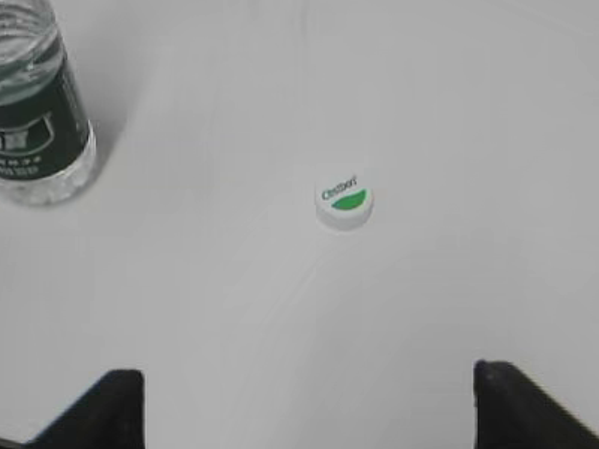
Along the viewing direction, how far away is the small white cap?
=> Maybe 381 mm.
Quick check: width of the small white cap?
=> It measures about 30 mm.
